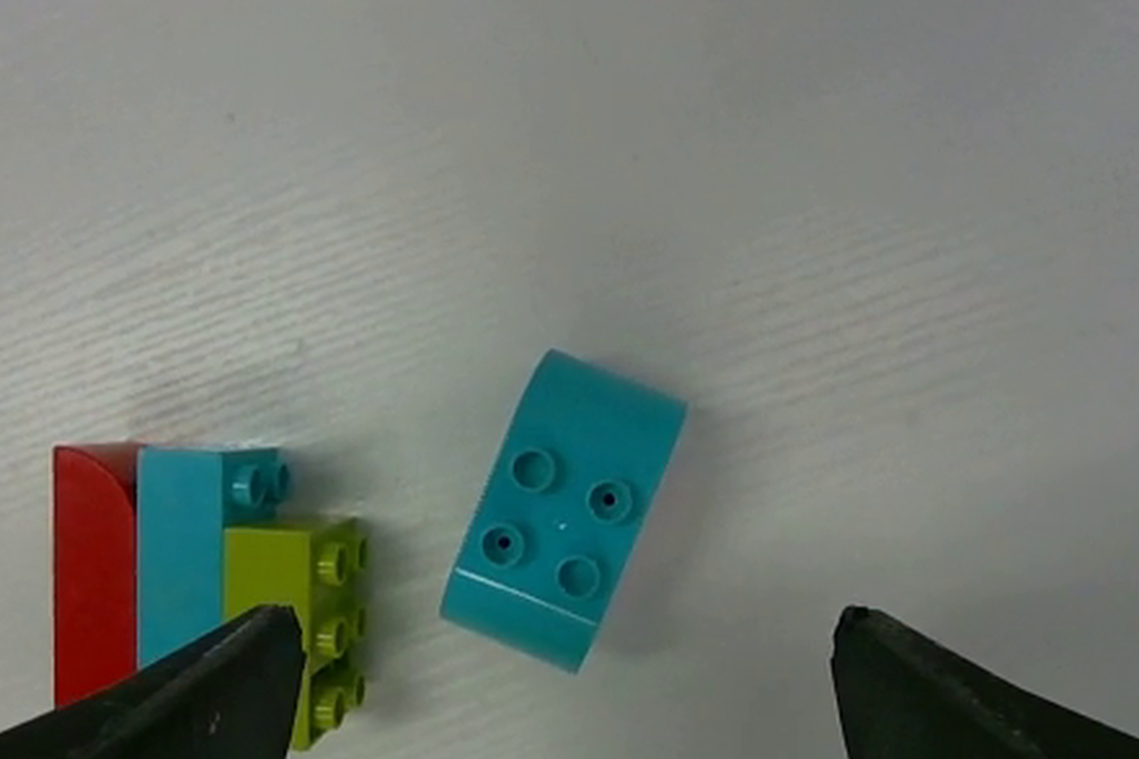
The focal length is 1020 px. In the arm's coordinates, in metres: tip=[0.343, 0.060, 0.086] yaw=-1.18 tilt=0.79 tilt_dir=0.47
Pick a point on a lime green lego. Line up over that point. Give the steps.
Lime green lego: pixel (303, 564)
Spot straight below the gripper: (585, 578)
Offset right in the image: about -0.059 m
Offset up in the image: about 0.001 m
Image right, in the arm's axes = (cos(yaw), sin(yaw)) = (cos(-1.18), sin(-1.18)) = (0.381, -0.925)
Image up, in the arm's axes = (-sin(yaw), cos(yaw)) = (0.925, 0.381)
Move = offset right * image right + offset up * image up = -0.059 * (0.381, -0.925) + 0.001 * (0.925, 0.381) = (-0.022, 0.055) m
Goal = tip + move = (0.343, 0.060) + (-0.022, 0.055) = (0.321, 0.115) m
Length of the move = sqrt((-0.022)^2 + 0.055^2) = 0.059 m
Lined up already (within 0.02 m)? 0.059 >= 0.02, so no
